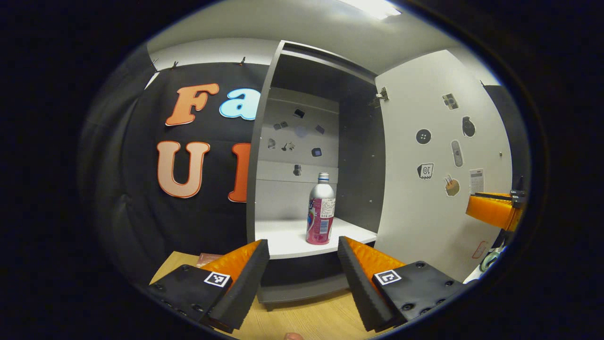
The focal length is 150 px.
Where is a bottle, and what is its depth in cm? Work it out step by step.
Position in the image: (322, 199)
Opposite edges: (308, 207), (334, 209)
Span in pixels = sqrt((334 - 308)**2 + (209 - 207)**2) = 26 px
True span ~ 6.1 cm
Depth = focal length * true span / span in pixels = 150 * 6.1 / 26 = 35.2 cm
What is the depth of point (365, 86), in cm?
43.9
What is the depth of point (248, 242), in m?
0.23
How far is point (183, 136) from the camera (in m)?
0.56
